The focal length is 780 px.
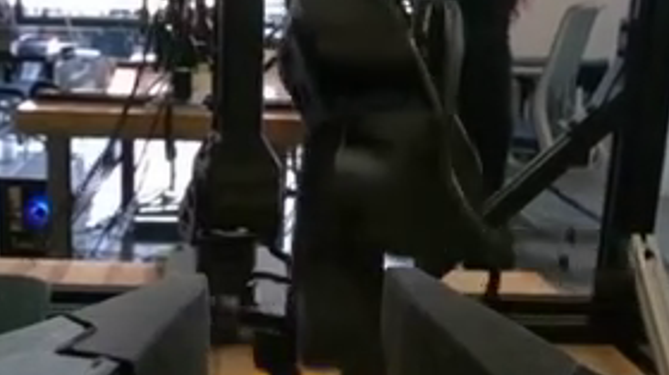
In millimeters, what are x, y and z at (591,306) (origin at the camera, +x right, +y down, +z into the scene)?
(234, 111, 762)

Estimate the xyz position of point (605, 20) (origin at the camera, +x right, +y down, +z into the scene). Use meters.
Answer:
(1.309, -0.826, 4.002)

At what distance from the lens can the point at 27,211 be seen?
243.9 centimetres

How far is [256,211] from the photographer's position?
2.207ft

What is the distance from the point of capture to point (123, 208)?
9.384ft

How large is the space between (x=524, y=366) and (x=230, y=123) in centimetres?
59.4

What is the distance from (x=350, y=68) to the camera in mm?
433

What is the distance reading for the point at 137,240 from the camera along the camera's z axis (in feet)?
8.797

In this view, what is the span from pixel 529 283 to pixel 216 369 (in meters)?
0.373

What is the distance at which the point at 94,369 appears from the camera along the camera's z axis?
0.211 ft

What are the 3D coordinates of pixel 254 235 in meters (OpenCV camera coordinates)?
(-0.073, 0.042, 0.688)

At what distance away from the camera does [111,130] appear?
180.5cm

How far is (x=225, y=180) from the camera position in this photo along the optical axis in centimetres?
66.1

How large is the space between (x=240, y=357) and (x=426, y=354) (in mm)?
600

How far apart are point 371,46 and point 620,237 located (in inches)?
15.63

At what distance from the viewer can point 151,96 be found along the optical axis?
6.484 feet

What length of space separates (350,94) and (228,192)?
26.1 centimetres

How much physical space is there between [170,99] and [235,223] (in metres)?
1.255
